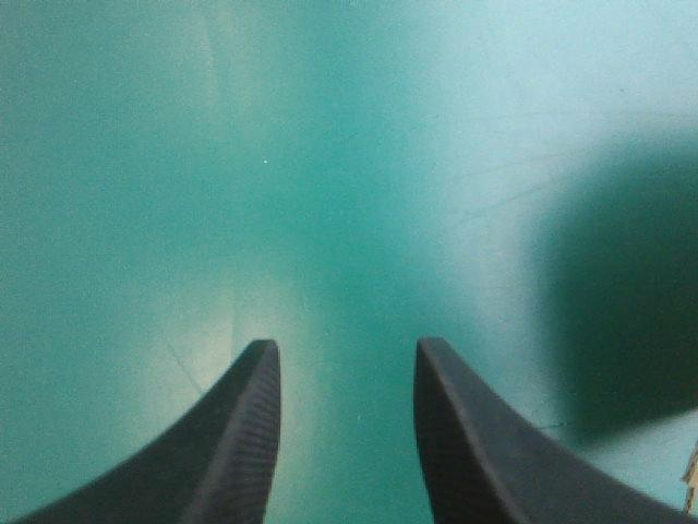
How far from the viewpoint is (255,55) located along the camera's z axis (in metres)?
0.300

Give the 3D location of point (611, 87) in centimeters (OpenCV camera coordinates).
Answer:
(12.8, -7.1, 26.1)

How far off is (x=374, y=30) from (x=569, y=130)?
0.370 feet

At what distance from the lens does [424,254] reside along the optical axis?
26.9 centimetres

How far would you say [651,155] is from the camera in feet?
0.832

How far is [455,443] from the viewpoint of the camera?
0.084 metres

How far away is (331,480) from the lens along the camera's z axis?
265 mm

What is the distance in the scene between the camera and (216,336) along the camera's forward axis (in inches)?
11.25

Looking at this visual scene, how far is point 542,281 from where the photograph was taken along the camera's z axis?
257 millimetres

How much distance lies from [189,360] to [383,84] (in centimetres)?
17.8

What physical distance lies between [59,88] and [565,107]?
284mm

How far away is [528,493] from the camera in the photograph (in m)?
0.064

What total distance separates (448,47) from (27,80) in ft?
0.818

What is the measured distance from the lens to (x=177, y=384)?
28.7 cm

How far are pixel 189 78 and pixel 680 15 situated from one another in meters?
0.252

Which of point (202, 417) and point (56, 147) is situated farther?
point (56, 147)

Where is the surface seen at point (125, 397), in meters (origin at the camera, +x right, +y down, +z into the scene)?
(-0.117, 0.087, 0.292)

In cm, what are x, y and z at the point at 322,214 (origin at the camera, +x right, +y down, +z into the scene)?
(-1.2, -1.1, 28.2)

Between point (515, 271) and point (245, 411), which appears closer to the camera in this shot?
point (245, 411)

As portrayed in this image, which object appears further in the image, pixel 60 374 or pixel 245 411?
pixel 60 374

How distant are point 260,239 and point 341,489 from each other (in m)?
0.131
